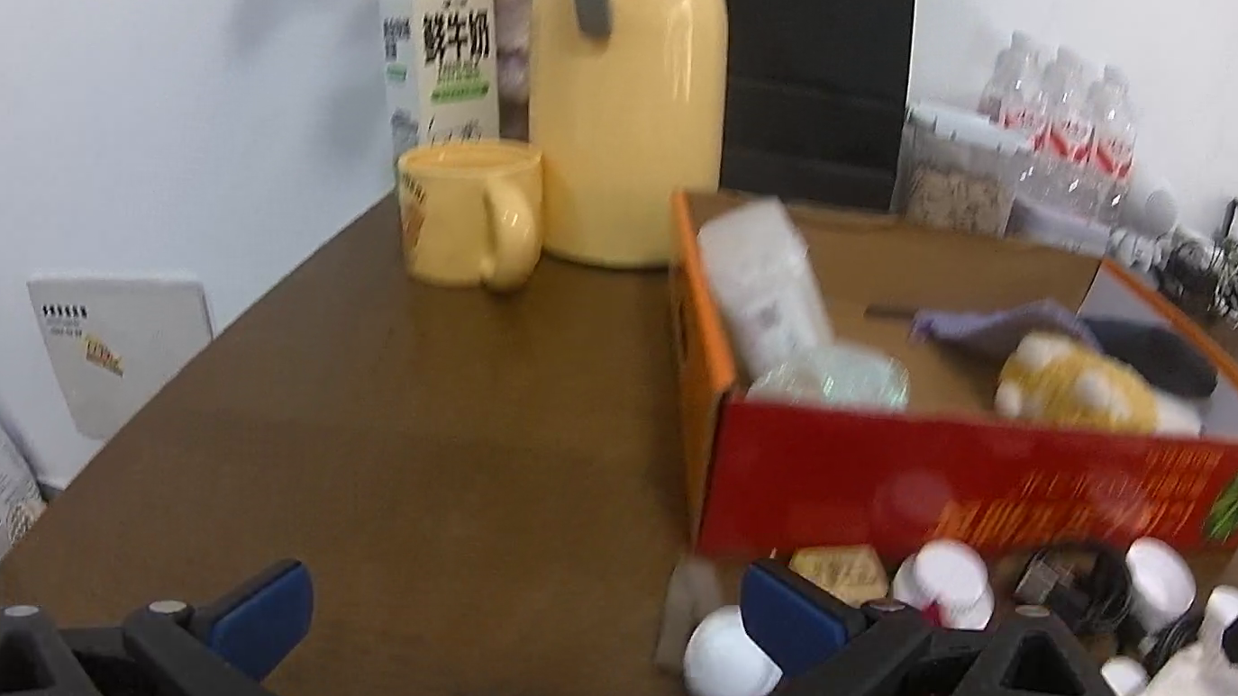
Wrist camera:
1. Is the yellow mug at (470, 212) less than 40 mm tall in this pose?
no
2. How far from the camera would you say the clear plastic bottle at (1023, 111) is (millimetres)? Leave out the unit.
486
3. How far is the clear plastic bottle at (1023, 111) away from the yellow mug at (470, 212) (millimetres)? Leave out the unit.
558
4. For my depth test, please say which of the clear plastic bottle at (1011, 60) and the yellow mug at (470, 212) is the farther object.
clear plastic bottle
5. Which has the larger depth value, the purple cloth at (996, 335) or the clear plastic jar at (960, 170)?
clear plastic jar
